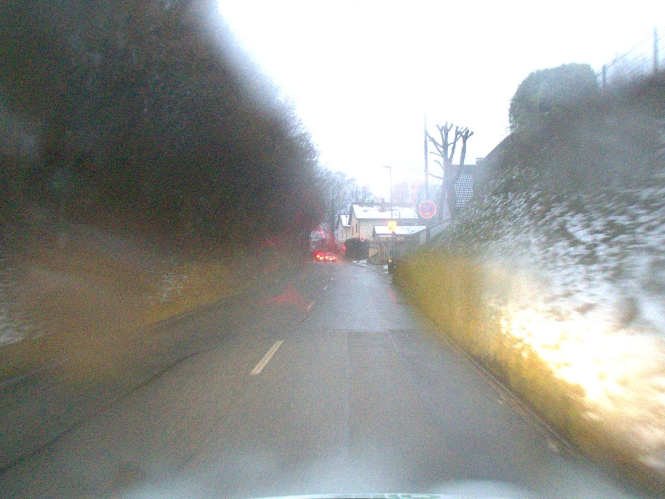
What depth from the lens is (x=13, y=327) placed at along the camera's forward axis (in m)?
9.23

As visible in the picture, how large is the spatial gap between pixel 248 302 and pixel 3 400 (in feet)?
43.8

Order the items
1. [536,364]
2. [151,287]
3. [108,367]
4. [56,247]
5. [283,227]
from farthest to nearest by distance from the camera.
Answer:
[283,227], [151,287], [56,247], [108,367], [536,364]

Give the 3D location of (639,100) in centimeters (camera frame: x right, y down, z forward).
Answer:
(457, -211, 985)

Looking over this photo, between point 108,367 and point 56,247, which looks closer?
point 108,367

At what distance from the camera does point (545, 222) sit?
33.8 ft

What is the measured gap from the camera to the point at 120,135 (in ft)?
57.3

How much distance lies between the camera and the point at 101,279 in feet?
44.7

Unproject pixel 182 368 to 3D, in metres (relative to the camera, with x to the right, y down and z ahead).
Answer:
(-2.03, 1.53, 9.16)

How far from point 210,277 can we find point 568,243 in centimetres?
1468

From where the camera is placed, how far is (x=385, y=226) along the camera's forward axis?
2179 inches

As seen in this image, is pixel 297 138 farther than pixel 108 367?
Yes

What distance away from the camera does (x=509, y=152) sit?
55.4ft

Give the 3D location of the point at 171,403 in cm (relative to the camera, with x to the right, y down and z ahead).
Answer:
(-165, 150, 690)

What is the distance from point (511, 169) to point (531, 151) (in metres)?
1.60

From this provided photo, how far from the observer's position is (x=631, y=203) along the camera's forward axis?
781 centimetres

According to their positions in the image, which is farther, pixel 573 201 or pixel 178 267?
pixel 178 267

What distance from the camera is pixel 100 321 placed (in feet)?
38.2

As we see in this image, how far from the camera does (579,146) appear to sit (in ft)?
37.5

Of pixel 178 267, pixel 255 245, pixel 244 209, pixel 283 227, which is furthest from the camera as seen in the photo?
pixel 283 227

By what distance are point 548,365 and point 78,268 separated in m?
9.70

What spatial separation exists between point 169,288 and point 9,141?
5502 mm

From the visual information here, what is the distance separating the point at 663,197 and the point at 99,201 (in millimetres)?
13701
